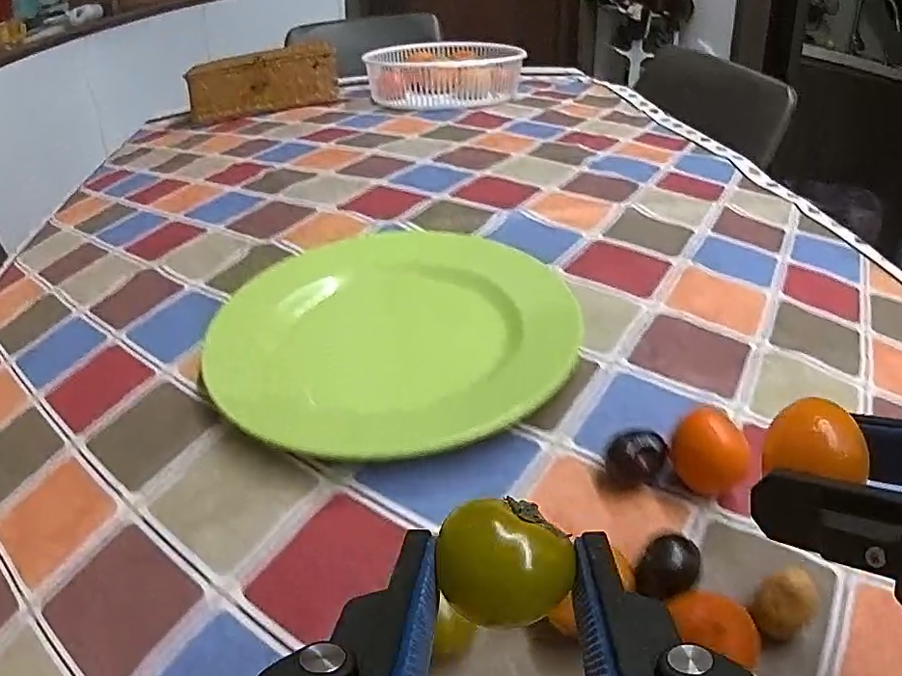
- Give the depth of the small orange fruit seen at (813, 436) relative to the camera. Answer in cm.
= 14.5
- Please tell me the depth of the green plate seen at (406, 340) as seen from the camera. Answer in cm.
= 34.3
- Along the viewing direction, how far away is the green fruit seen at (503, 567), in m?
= 0.111
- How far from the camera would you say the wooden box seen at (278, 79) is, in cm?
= 80.9
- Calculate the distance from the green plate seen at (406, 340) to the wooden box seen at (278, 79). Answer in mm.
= 737
